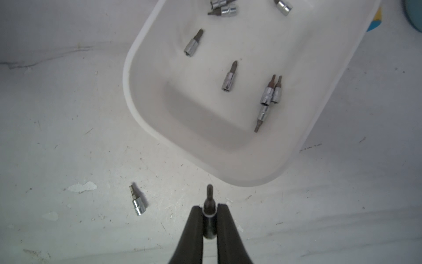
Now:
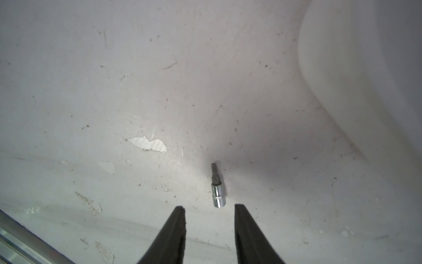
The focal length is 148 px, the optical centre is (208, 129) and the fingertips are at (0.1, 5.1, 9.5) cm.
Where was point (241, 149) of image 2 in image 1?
[147, 170]
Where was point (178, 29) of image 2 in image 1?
[89, 109]
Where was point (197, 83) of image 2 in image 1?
[109, 137]
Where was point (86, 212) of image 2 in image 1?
out of view
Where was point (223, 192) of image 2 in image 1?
[142, 203]
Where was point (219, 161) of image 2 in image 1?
[135, 182]
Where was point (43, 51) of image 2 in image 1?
out of view
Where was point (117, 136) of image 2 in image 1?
[56, 189]
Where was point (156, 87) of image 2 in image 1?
[81, 147]
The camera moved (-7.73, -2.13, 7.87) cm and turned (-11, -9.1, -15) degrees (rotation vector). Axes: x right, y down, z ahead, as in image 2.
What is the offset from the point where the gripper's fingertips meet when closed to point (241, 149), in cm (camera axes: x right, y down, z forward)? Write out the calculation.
In image 1: (147, 170)
Lens distortion: small
Corrected for the turn = (147, 170) rotated by (11, 9.1, 15) degrees = (170, 127)
Parallax in x = 170 - 241 = -71 px
Pixels from centre = 170 - 208 = -38 px
Depth = (focal length × move right - pixels from centre × move ahead) / parallax = (148 × (-7.73) - (-38) × 7.87) / (-71) = (-1144.04 - (-299.06)) / (-71) = -844.98 / (-71) = 11.9 cm
Right of the camera = (x - centre x) × depth / focal length = (241 - 208) × 11.9 / 148 = 2.7 cm
Down from the camera = (y - centre y) × depth / focal length = (149 - 129) × 11.9 / 148 = 1.6 cm
From the fingertips = (right, down, depth) - fingertips = (2.7, 1.6, 11.9) - (0.1, 5.1, 9.5) = (2.6, -3.5, 2.4) cm
Is that point where the fingertips would close? no
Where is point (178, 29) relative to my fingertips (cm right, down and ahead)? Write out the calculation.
In image 1: (89, 109)
Lens distortion: small
Corrected for the turn = (89, 109) rotated by (11, 9.1, 15) degrees = (130, 56)
Parallax in x = 130 - 178 = -48 px
Pixels from centre = 130 - 208 = -78 px
Depth = (focal length × move right - pixels from centre × move ahead) / parallax = (148 × (-7.73) - (-78) × 7.87) / (-48) = (-1144.04 - (-613.86)) / (-48) = -530.18 / (-48) = 11.0 cm
Right of the camera ≈ -2.2 cm
Down from the camera ≈ -6.9 cm
From the fingertips = (right, down, depth) - fingertips = (-2.2, -6.9, 11.0) - (0.1, 5.1, 9.5) = (-2.3, -12.0, 1.5) cm
Is that point where the fingertips would close? no
